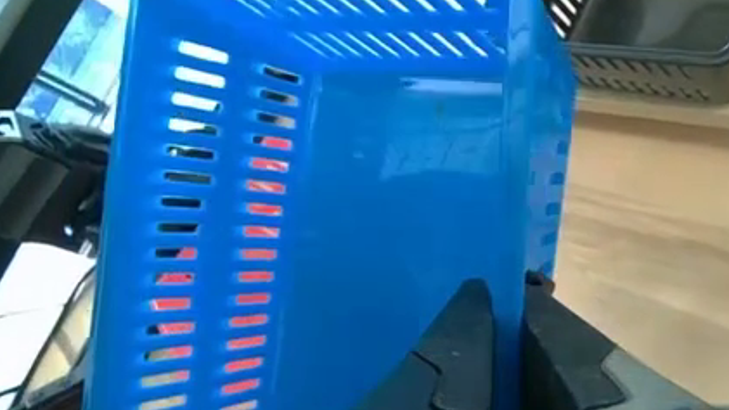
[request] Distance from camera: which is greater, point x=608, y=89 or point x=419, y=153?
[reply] point x=608, y=89
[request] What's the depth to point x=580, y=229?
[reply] 11 in
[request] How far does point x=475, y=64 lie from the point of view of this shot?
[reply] 6 in
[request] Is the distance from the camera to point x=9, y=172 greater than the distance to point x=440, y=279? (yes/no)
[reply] yes
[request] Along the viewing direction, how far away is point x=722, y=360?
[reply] 8 in
